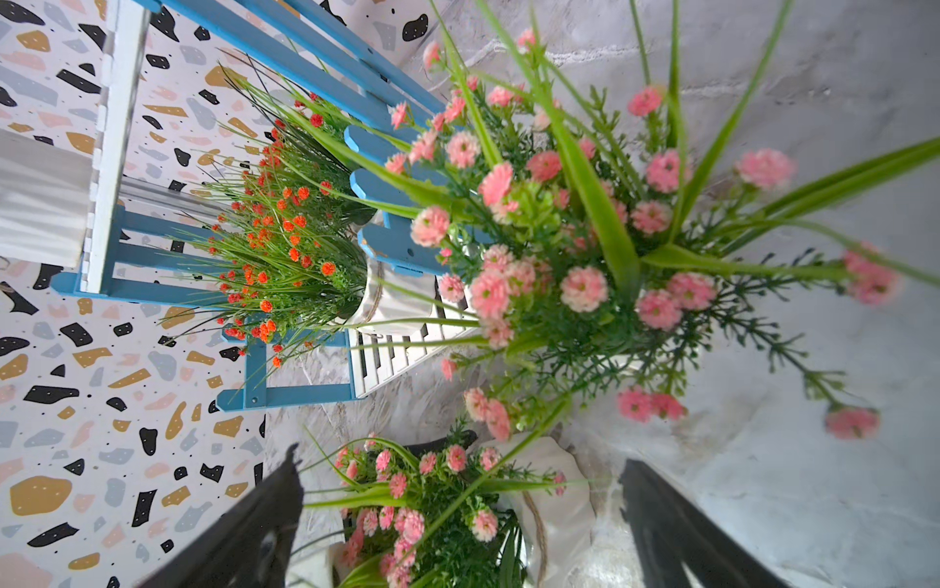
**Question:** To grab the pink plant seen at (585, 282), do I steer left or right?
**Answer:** right

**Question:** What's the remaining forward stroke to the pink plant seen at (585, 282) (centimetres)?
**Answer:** 1.3 centimetres

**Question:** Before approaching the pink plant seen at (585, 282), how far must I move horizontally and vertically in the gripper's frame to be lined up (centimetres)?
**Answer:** 3.0 centimetres to the right, 5.2 centimetres up

